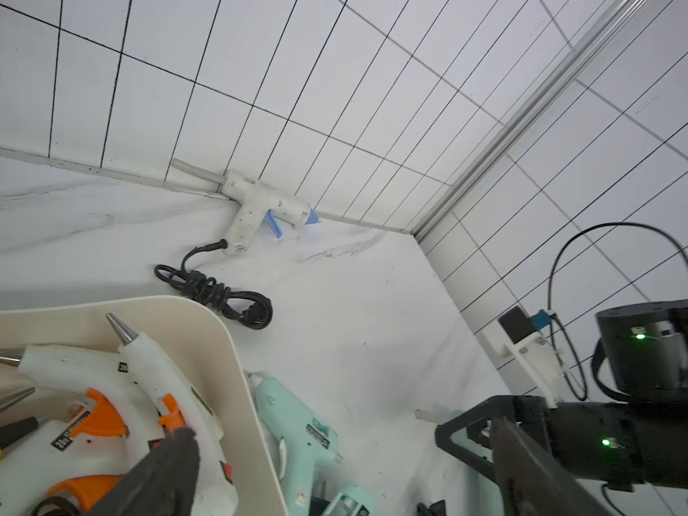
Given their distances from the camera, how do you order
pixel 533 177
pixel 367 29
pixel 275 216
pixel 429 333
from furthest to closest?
pixel 533 177
pixel 429 333
pixel 275 216
pixel 367 29

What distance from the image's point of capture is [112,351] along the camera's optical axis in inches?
10.47

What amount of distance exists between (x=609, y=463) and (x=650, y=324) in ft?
0.33

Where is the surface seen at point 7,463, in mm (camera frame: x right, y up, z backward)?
(-196, -111, -191)

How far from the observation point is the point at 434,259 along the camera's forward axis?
81.8 cm

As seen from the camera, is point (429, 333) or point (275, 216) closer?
point (275, 216)

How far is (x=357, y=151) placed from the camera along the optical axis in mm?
593

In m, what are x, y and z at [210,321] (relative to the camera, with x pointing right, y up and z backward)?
(-0.114, -0.051, -0.285)

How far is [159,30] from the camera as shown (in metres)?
0.33

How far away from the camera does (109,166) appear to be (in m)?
0.41

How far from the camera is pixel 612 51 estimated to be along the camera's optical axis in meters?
0.60

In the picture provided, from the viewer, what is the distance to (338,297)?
0.52 meters

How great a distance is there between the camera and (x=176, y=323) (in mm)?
291

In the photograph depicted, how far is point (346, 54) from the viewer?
44.9 cm

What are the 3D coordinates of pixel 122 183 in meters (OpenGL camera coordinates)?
(-0.278, 0.088, -0.409)

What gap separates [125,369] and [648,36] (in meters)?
0.85

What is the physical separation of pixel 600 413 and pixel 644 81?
1.871 feet

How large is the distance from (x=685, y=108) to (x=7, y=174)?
2.958 ft

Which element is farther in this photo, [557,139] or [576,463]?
[557,139]

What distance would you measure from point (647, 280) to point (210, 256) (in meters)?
0.66

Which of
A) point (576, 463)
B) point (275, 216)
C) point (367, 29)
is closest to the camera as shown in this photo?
point (576, 463)

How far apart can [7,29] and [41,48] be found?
0.02m

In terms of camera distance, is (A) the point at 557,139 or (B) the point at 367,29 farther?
(A) the point at 557,139
